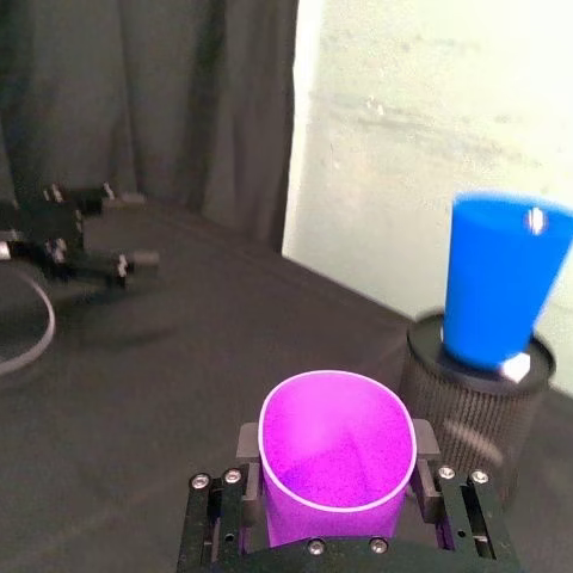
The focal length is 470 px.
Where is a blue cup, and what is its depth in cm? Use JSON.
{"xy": [511, 241], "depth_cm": 21.8}
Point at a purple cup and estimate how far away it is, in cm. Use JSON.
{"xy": [337, 432], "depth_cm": 17.1}
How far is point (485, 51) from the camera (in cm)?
67.0
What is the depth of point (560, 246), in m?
0.220
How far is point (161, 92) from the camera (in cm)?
80.1
